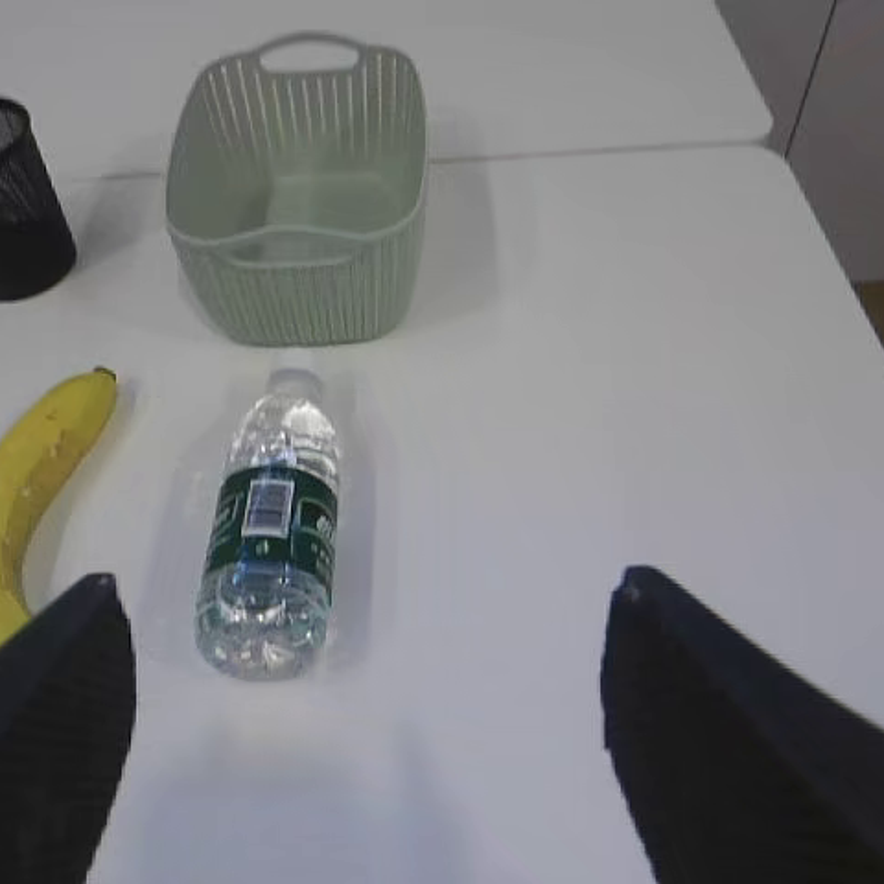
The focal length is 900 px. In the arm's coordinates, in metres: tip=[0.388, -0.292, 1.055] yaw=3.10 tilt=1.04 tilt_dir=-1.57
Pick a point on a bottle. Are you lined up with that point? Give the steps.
Bottle: at (262, 612)
Spot straight below the gripper: below the image
Error right in the image ≈ -0.055 m
Error up in the image ≈ 0.105 m
Image right, in the arm's axes = (cos(yaw), sin(yaw)) = (cos(3.10), sin(3.10)) = (-0.999, 0.042)
Image up, in the arm's axes = (-sin(yaw), cos(yaw)) = (-0.042, -0.999)
Move = error right × image right + error up × image up = -0.055 × (-0.999, 0.042) + 0.105 × (-0.042, -0.999) = (0.051, -0.107) m
New position = tip + move = (0.388, -0.292) + (0.051, -0.107) = (0.439, -0.399) m
Length of the move = √(0.051² + (-0.107)²) = 0.119 m
Lined up (within 0.02 m)? 0.119 ≥ 0.02, so no
